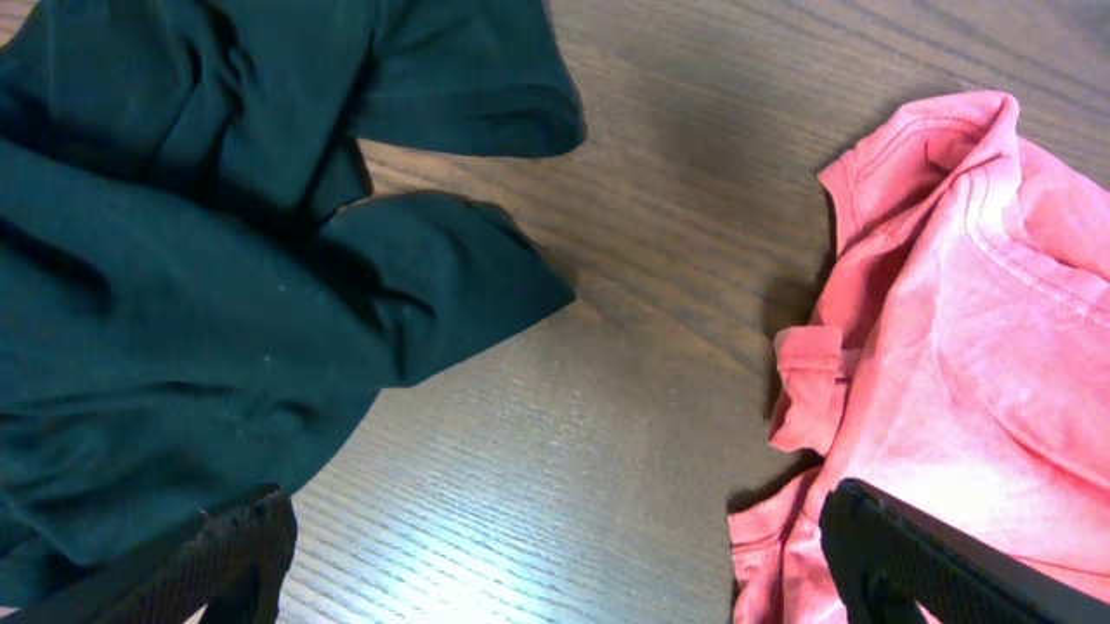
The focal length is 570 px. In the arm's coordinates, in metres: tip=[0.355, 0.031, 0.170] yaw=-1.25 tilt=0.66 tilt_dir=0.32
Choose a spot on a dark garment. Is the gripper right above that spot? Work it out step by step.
Dark garment: pixel (221, 309)
Going straight down, the gripper lands at: (554, 456)
Gap right in the image ≈ -0.145 m
Gap up in the image ≈ 0.062 m
Image right, in the arm's axes = (cos(yaw), sin(yaw)) = (cos(-1.25), sin(-1.25)) = (0.315, -0.949)
Image up, in the arm's axes = (-sin(yaw), cos(yaw)) = (0.949, 0.315)
Move = gap right * image right + gap up * image up = -0.145 * (0.315, -0.949) + 0.062 * (0.949, 0.315) = (0.013, 0.157) m
New position = tip + move = (0.355, 0.031) + (0.013, 0.157) = (0.368, 0.188) m
Length of the move = sqrt(0.013^2 + 0.157^2) = 0.158 m
Lined up (within 0.02 m)? 0.158 >= 0.02, so no
